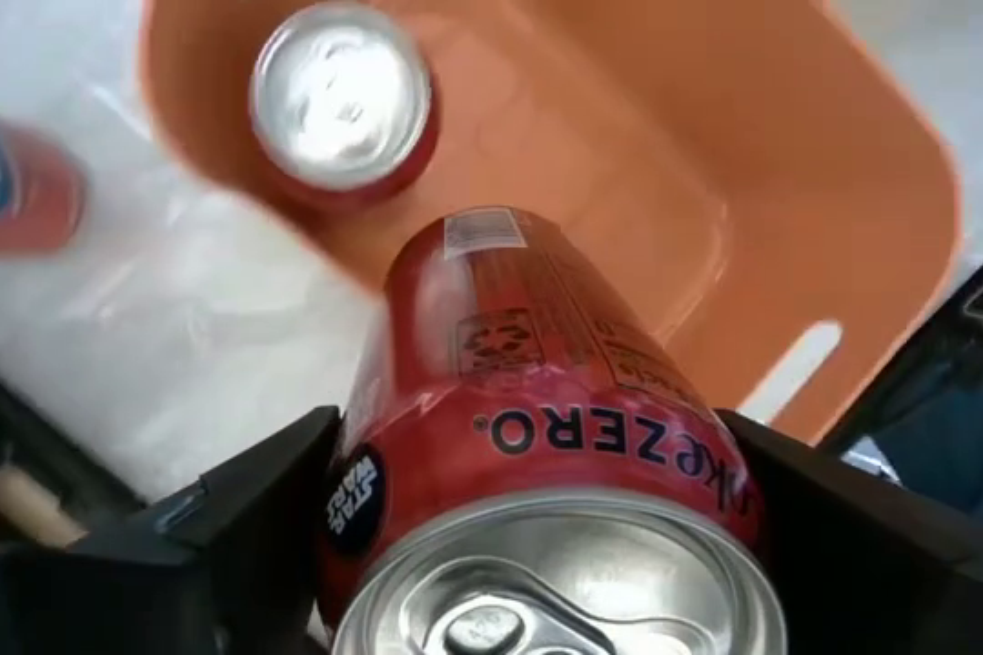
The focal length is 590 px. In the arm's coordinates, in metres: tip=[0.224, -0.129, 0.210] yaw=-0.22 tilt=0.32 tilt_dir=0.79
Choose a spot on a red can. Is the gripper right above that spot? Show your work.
Red can: pixel (545, 410)
Where the gripper would land: (503, 436)
Gap right in the image ≈ -0.005 m (measured parallel to the ground, though from here the point appears right of the landing spot)
Gap up in the image ≈ 0.013 m
Image right, in the arm's axes = (cos(yaw), sin(yaw)) = (cos(-0.22), sin(-0.22)) = (0.976, -0.218)
Image up, in the arm's axes = (-sin(yaw), cos(yaw)) = (0.218, 0.976)
Move = gap right × image right + gap up × image up = -0.005 × (0.976, -0.218) + 0.013 × (0.218, 0.976) = (-0.002, 0.014) m
New position = tip + move = (0.224, -0.129) + (-0.002, 0.014) = (0.222, -0.115) m
Distance to move = √((-0.002)² + 0.014²) = 0.014 m
Lined up (within 0.02 m)? 0.014 < 0.02, so yes
